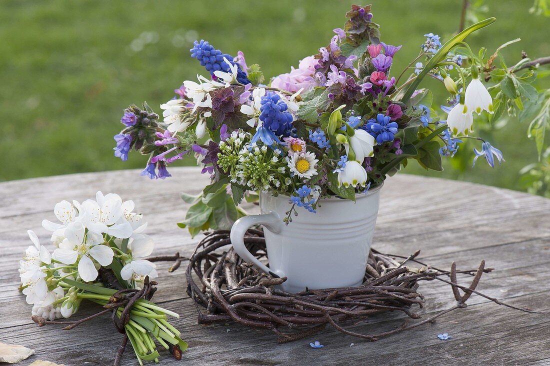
The longest side of the cup rim is approximately 0.08 metres.
At its longest, the white ceramic cup measures roughly 0.10 metres.
The distance from the camera to the cup rim comes out to 0.65 metres.
